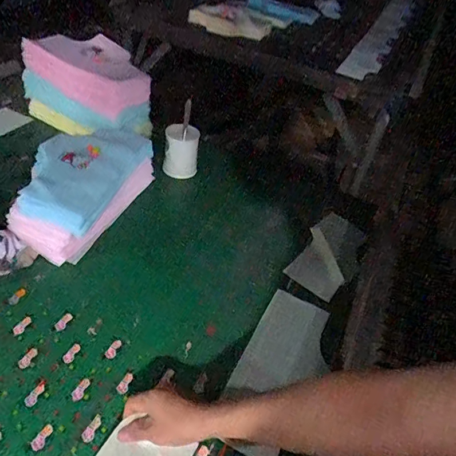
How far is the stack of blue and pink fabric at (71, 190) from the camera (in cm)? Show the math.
Opposite edges: (138, 134), (32, 248)
Physical size ≈ 33.1 cm
Size in pixels = √((138 - 32)² + (248 - 134)²) = 156 px
Focal length ≈ 400 px
Depth = focal length × physical size / size in pixels = 400 × 33.1 / 156 = 84.9 cm
